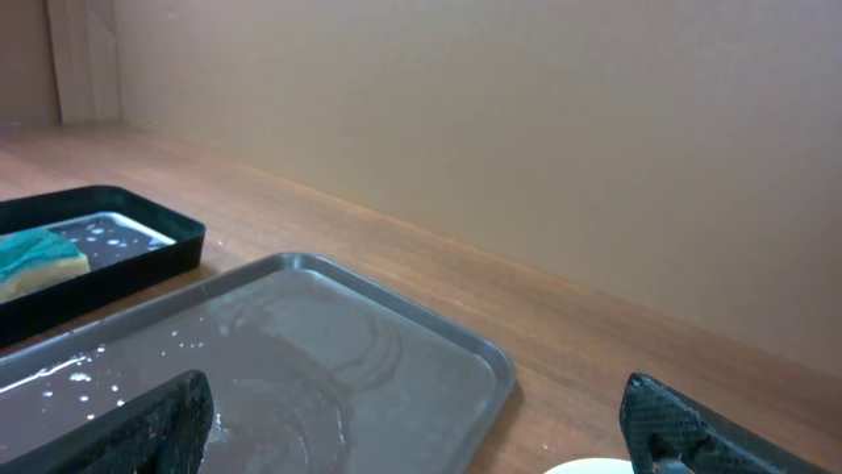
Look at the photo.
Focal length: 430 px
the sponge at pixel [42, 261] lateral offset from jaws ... Left: 33.9 cm
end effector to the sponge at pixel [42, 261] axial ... 26.2 cm
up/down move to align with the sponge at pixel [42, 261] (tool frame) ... Down: 10.8 cm
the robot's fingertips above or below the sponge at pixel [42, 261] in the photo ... Below
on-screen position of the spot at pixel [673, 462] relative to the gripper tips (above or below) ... Below
